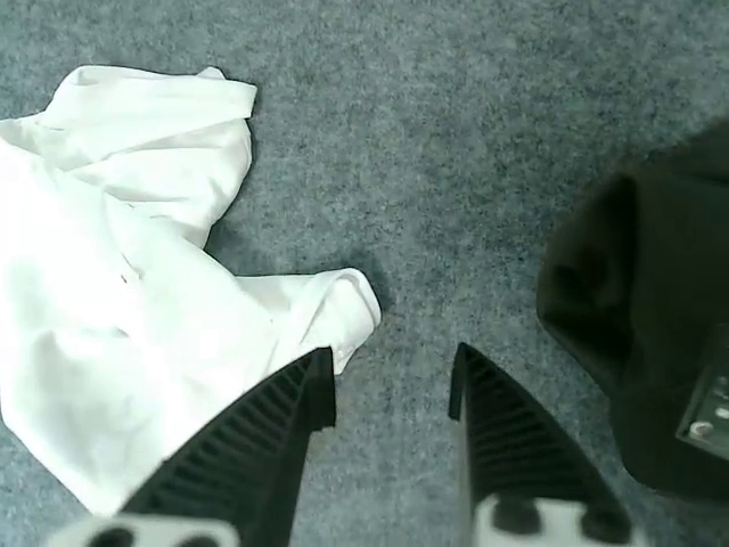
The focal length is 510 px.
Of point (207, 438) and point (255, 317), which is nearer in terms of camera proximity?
point (207, 438)

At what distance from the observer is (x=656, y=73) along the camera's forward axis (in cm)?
25.0

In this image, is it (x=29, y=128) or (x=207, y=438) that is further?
(x=29, y=128)

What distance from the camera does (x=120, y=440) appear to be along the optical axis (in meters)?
0.266

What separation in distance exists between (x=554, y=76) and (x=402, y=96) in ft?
0.247

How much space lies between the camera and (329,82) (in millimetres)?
272

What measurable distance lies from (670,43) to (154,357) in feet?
0.977

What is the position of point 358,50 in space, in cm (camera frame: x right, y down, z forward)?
(-0.2, -11.7, 27.1)

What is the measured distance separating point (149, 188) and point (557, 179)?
0.680 feet

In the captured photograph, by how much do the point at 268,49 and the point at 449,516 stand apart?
0.260 meters

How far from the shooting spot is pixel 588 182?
25.3 centimetres

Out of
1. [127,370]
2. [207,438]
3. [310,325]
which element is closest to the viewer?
[207,438]

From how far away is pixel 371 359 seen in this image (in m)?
0.264

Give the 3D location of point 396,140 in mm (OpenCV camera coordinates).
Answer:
(18, -69, 265)

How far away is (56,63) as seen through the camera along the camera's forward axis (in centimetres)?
29.5

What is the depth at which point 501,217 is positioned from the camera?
0.845ft

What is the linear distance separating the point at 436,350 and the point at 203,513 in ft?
0.627

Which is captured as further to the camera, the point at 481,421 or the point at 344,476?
the point at 344,476

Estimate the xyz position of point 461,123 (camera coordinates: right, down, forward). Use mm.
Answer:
(50, -76, 262)

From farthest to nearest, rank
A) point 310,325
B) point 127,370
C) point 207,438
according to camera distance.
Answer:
1. point 127,370
2. point 310,325
3. point 207,438

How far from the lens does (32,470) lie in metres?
0.288

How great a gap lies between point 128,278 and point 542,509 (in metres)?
0.235

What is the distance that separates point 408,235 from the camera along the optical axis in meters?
0.263
